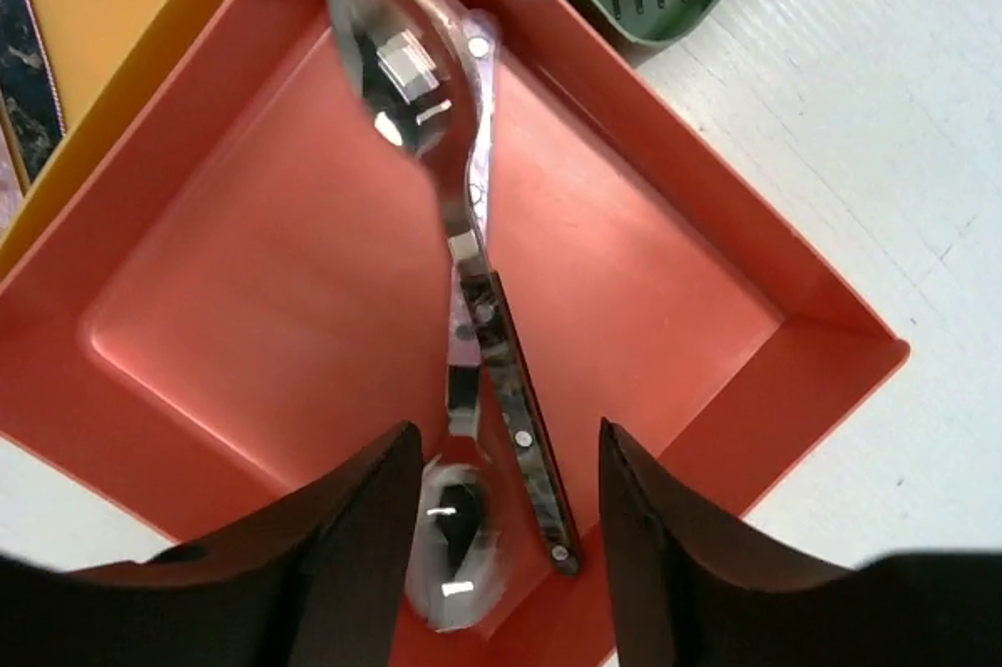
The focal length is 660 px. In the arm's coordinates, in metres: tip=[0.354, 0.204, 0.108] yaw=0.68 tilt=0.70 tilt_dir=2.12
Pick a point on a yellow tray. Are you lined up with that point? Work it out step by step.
Yellow tray: at (102, 92)
Spot straight below the gripper: (492, 369)
Error right in the picture ≈ -0.096 m
Error up in the picture ≈ 0.079 m
Picture right, in the arm's axes = (cos(yaw), sin(yaw)) = (cos(0.68), sin(0.68)) = (0.778, 0.629)
Picture up, in the arm's axes = (-sin(yaw), cos(yaw)) = (-0.629, 0.778)
Move = error right × picture right + error up × picture up = -0.096 × (0.778, 0.629) + 0.079 × (-0.629, 0.778) = (-0.124, 0.001) m
Target = tip + move = (0.354, 0.204) + (-0.124, 0.001) = (0.230, 0.205) m
Length of the move = √((-0.124)² + 0.001²) = 0.124 m
Lined up (within 0.02 m)? 0.124 ≥ 0.02, so no
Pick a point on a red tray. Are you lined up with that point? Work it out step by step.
Red tray: at (224, 318)
Spot straight below the gripper: (492, 369)
Error right in the picture ≈ -0.092 m
Error up in the picture ≈ 0.017 m
Picture right, in the arm's axes = (cos(yaw), sin(yaw)) = (cos(0.68), sin(0.68)) = (0.778, 0.629)
Picture up, in the arm's axes = (-sin(yaw), cos(yaw)) = (-0.629, 0.778)
Move = error right × picture right + error up × picture up = -0.092 × (0.778, 0.629) + 0.017 × (-0.629, 0.778) = (-0.082, -0.045) m
Target = tip + move = (0.354, 0.204) + (-0.082, -0.045) = (0.272, 0.159) m
Length of the move = √((-0.082)² + (-0.045)²) = 0.094 m
Lined up (within 0.02 m)? 0.094 ≥ 0.02, so no
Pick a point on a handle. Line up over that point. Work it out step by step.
Handle: at (485, 295)
Spot straight below the gripper: (492, 369)
Error right in the picture ≈ -0.001 m
Error up in the picture ≈ 0.025 m
Picture right, in the arm's axes = (cos(yaw), sin(yaw)) = (cos(0.68), sin(0.68)) = (0.778, 0.629)
Picture up, in the arm's axes = (-sin(yaw), cos(yaw)) = (-0.629, 0.778)
Move = error right × picture right + error up × picture up = -0.001 × (0.778, 0.629) + 0.025 × (-0.629, 0.778) = (-0.017, 0.019) m
Target = tip + move = (0.354, 0.204) + (-0.017, 0.019) = (0.337, 0.223) m
Length of the move = √((-0.017)² + 0.019²) = 0.025 m
Lined up already (within 0.02 m)? 0.025 ≥ 0.02, so no
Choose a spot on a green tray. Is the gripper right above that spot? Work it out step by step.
Green tray: at (633, 42)
Spot straight below the gripper: (492, 369)
Error right in the picture ≈ 0.039 m
Error up in the picture ≈ 0.097 m
Picture right, in the arm's axes = (cos(yaw), sin(yaw)) = (cos(0.68), sin(0.68)) = (0.778, 0.629)
Picture up, in the arm's axes = (-sin(yaw), cos(yaw)) = (-0.629, 0.778)
Move = error right × picture right + error up × picture up = 0.039 × (0.778, 0.629) + 0.097 × (-0.629, 0.778) = (-0.031, 0.100) m
Target = tip + move = (0.354, 0.204) + (-0.031, 0.100) = (0.323, 0.304) m
Length of the move = √((-0.031)² + 0.100²) = 0.105 m
Lined up (within 0.02 m)? 0.105 ≥ 0.02, so no
